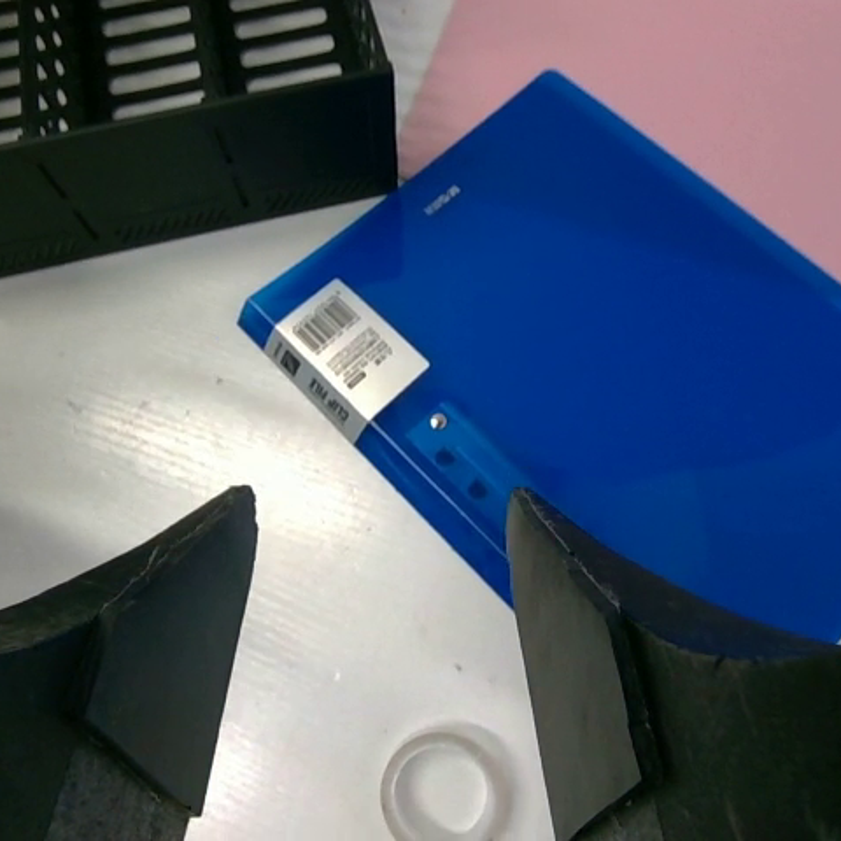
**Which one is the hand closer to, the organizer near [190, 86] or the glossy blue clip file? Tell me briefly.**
It's the glossy blue clip file.

